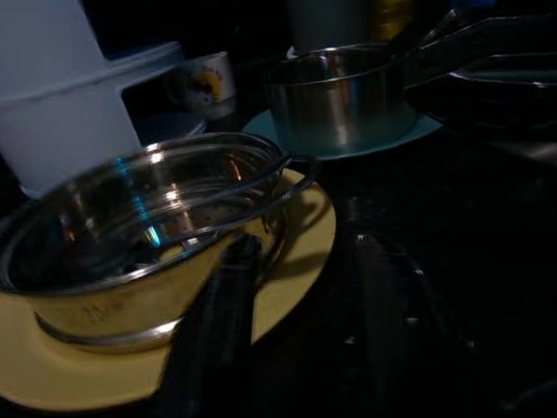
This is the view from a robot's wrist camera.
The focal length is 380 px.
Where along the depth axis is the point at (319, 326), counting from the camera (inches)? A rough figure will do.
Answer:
7in
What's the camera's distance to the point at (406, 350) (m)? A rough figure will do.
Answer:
0.07m
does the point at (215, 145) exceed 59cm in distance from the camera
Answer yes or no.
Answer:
no
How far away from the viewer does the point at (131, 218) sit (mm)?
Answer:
273mm
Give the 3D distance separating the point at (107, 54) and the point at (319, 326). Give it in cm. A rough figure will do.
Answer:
35cm
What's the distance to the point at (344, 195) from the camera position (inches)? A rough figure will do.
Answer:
11in
